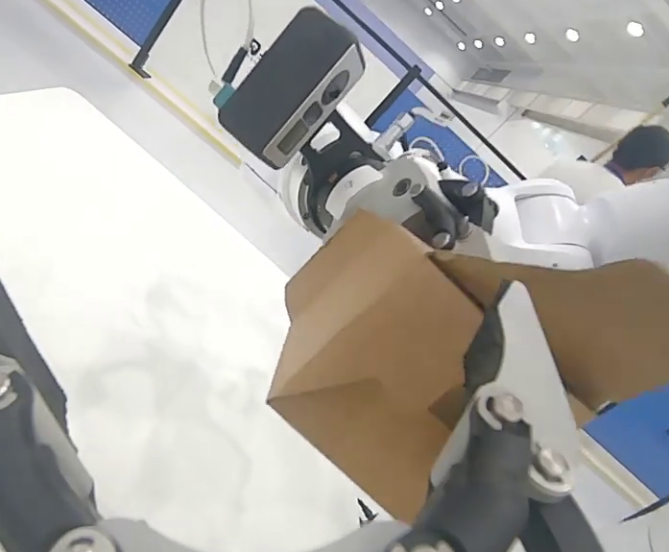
Determine the distance from the surface at 134,524 to the surface at 600,48.
=> roughly 24.8 feet
Give me the direct distance from the surface at 335,53 to the surface at 135,109.
=> approx 8.8 feet
Looking at this photo, what's the depth of the surface at 600,48?
=> I'd estimate 20.1 feet.
From the camera, how far is the surface at 659,65?
=> About 18.8 feet from the camera.
Estimate how far from the lens the surface at 529,113 is.
=> The surface at 529,113 sits about 21.8 feet away.
Please estimate how far the surface at 659,65 lies from the surface at 529,113.
=> 4.9 feet or so.
How far off is the surface at 134,524 from whoever took this picture?
=> That's 0.2 feet.
